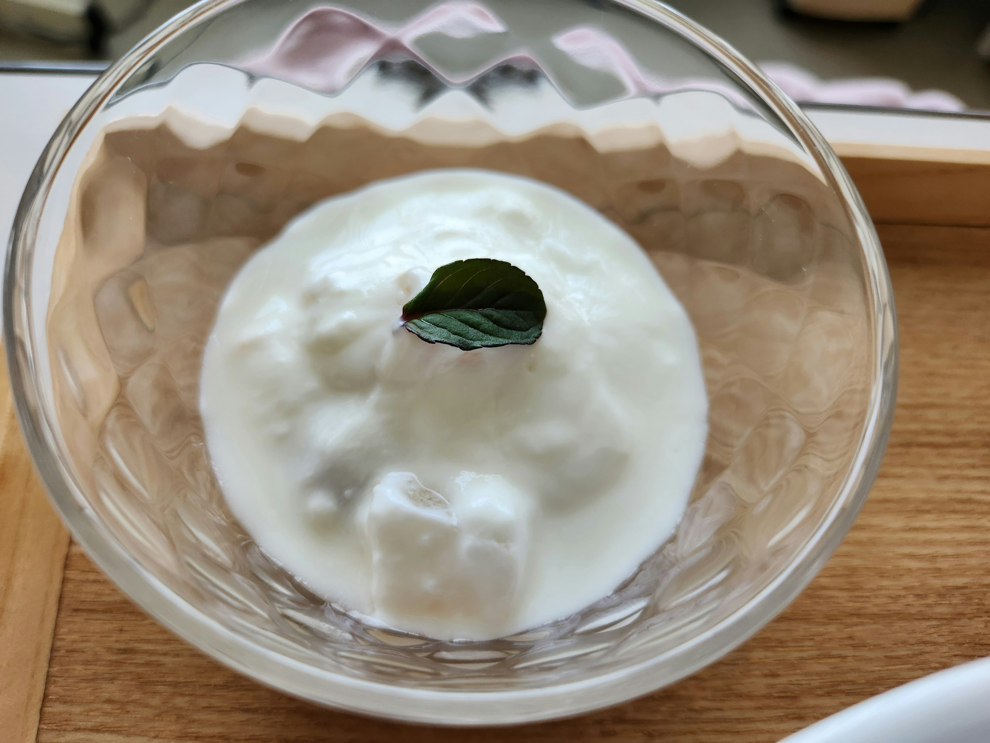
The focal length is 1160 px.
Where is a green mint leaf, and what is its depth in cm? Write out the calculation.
Position in the image: (477, 306)
Opposite edges: (402, 309), (545, 303)
Span in pixels = √((545 − 402)² + (309 − 303)²) = 143 px
Physical span ≈ 2.0 cm
Distance from the camera = focal length × physical span ÷ span in pixels = 1160 × 2.0 ÷ 143 = 16.2 cm
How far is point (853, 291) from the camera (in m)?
0.165
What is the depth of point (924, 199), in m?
0.198
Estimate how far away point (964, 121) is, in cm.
21.9
